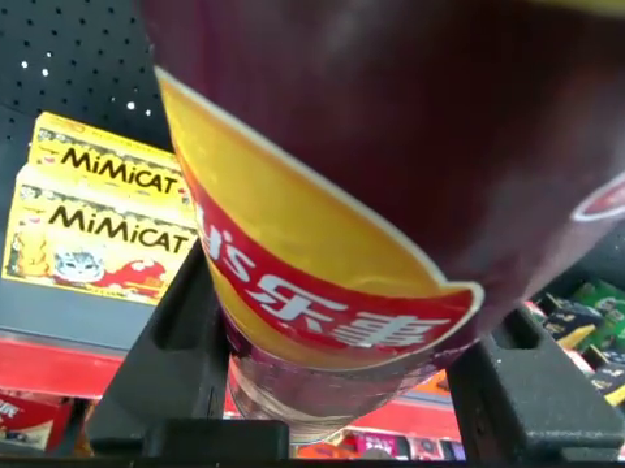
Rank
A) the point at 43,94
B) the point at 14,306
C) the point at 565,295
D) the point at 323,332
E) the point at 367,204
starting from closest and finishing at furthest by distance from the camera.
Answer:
the point at 367,204 → the point at 323,332 → the point at 14,306 → the point at 43,94 → the point at 565,295

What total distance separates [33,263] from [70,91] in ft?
0.75

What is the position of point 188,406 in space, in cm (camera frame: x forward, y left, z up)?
(7.2, 2.1, -2.9)

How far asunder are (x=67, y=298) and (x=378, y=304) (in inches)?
15.52

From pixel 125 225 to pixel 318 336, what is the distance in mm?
337

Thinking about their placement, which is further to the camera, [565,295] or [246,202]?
[565,295]

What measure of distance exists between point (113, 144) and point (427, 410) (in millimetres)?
433

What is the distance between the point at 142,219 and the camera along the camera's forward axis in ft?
1.19

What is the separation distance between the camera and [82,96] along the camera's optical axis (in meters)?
0.49

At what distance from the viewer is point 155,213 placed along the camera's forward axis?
0.36 m

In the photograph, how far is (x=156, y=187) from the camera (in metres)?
0.45

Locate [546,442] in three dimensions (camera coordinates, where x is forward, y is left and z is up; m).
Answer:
(0.070, -0.038, -0.034)

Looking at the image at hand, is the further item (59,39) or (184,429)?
(59,39)

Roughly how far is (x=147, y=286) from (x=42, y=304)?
8.7cm

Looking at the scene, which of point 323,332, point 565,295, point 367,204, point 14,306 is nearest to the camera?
point 367,204

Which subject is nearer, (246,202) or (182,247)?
(246,202)

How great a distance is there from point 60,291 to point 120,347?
0.256ft

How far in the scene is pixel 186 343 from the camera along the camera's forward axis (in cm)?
8.5

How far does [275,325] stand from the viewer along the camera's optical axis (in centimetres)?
6.9

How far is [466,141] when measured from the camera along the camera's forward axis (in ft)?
0.13

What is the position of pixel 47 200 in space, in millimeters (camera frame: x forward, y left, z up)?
(334, 212, 27)

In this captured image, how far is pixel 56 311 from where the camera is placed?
1.183 feet

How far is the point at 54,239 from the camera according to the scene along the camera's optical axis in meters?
0.35
